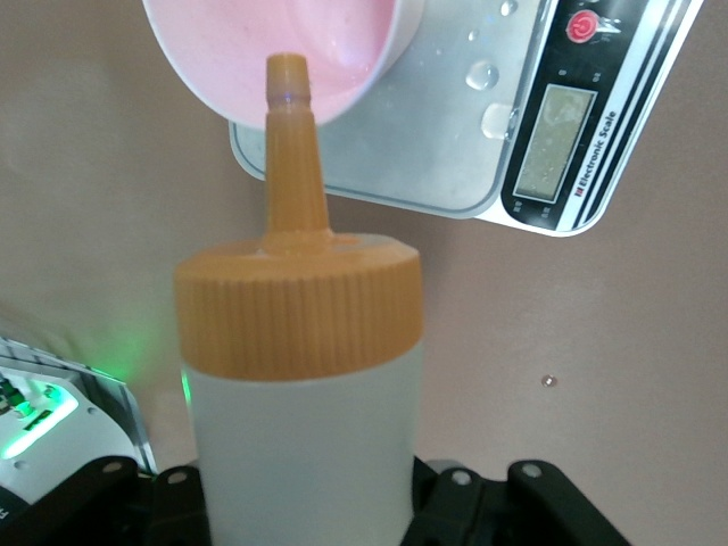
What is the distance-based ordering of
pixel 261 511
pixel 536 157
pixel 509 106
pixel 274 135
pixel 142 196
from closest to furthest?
pixel 261 511 → pixel 274 135 → pixel 509 106 → pixel 536 157 → pixel 142 196

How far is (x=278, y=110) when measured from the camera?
120 mm

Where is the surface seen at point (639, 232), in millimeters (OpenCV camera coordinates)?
(148, -23, 237)

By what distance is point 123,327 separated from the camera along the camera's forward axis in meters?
0.42

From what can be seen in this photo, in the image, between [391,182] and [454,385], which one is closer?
[391,182]

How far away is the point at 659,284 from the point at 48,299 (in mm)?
524

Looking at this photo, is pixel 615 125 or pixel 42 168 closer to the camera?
pixel 615 125

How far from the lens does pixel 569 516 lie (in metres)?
0.09

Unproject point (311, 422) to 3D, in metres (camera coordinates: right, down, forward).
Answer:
(-0.010, 0.027, 0.081)

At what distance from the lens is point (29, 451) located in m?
0.46

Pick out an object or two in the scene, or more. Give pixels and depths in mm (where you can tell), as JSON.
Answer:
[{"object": "pale pink translucent plastic cup", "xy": [283, 46]}, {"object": "small translucent whitish squeeze bottle", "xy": [302, 432], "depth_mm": 81}, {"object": "sauce", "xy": [297, 374], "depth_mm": 79}]

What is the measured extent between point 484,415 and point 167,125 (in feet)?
1.02

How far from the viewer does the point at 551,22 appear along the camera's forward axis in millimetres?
182

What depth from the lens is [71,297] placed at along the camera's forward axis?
425mm

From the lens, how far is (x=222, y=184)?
0.30 m

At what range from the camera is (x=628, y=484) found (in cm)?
33.9

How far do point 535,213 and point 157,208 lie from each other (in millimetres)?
266

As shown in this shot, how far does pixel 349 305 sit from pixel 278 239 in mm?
22
